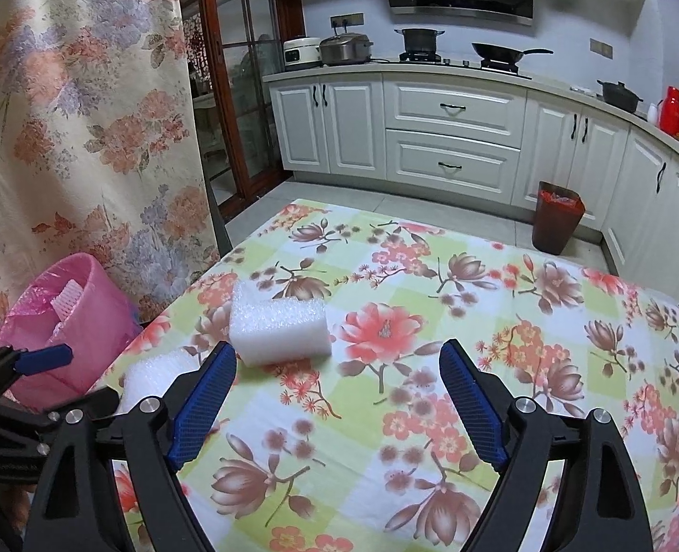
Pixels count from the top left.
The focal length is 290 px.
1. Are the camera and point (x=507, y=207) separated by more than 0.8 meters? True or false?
true
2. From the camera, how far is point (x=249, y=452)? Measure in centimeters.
19.8 centimeters
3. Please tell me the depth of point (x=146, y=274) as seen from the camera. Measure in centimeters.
49.8 centimeters
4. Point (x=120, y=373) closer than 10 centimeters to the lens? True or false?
false
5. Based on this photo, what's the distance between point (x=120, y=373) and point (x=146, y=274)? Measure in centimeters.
29.8 centimeters
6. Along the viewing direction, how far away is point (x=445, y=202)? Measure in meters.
1.593 meters
